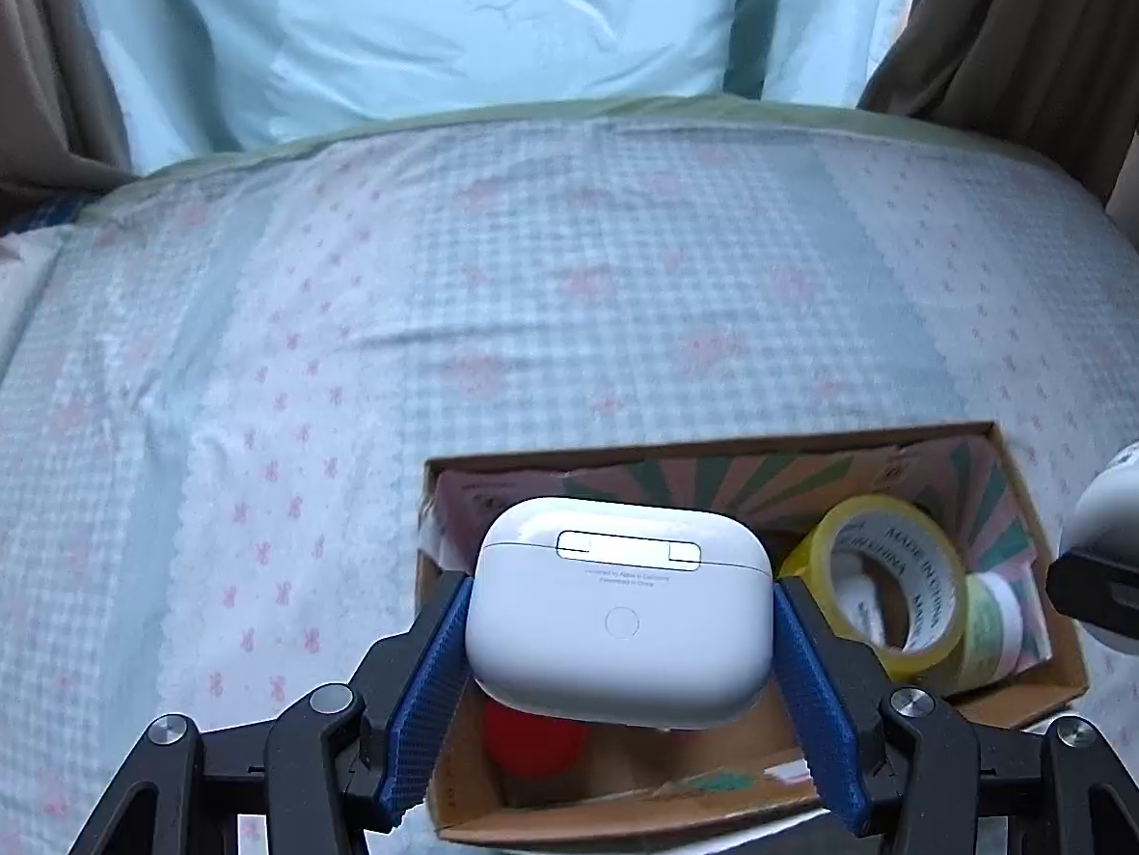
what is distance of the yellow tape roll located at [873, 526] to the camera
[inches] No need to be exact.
12 inches.
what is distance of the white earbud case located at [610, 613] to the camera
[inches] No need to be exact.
4 inches.
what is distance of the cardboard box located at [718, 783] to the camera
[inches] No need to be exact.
10 inches.
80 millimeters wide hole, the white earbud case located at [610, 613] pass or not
Yes.
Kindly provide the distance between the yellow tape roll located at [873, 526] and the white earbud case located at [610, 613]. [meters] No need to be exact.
0.24 meters.
